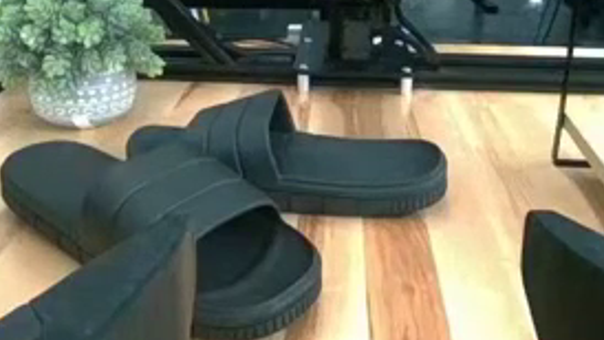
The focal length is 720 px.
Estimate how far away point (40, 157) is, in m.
0.485
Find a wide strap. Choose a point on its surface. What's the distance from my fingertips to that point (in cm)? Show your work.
Where the fingertips would meet: pixel (371, 242), depth ~ 10.9 cm
Wide strap: pixel (170, 182), depth ~ 40.0 cm
Ahead = object depth - fingertip depth = 40.0 - 10.9 = 29.1 cm
Right of the fingertips ~ -8.4 cm
Down from the fingertips ~ 1.6 cm
Distance = sqrt(ahead**2 + right**2 + down**2) = sqrt(29.1**2 + (-8.4)**2 + 1.6**2) = 30.3 cm
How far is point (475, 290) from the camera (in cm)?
41.7
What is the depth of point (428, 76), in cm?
76.4
